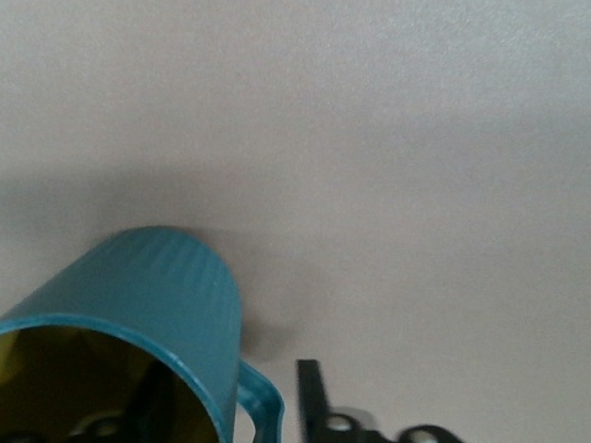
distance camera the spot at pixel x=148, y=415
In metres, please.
About 0.125 m from the camera.

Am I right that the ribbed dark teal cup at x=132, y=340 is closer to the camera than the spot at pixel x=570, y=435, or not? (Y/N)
Y

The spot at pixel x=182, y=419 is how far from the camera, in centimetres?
15.8 cm from the camera.

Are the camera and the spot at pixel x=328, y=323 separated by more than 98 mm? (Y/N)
Y

